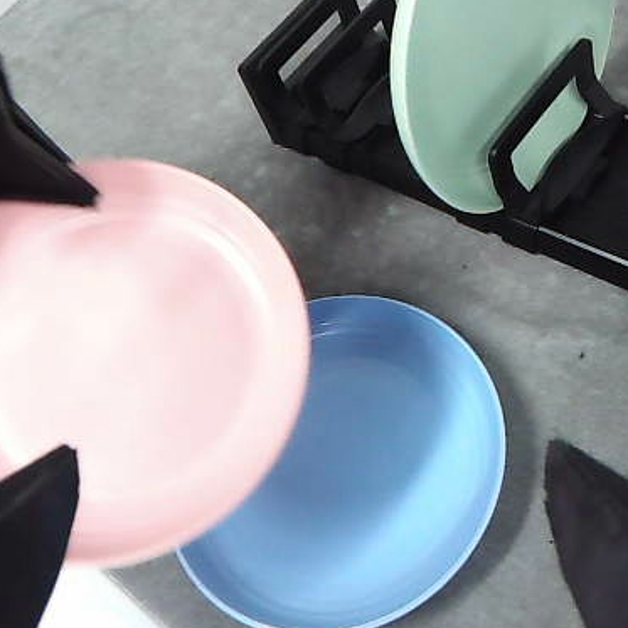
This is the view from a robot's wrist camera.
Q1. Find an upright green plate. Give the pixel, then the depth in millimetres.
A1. (500, 36), 454 mm

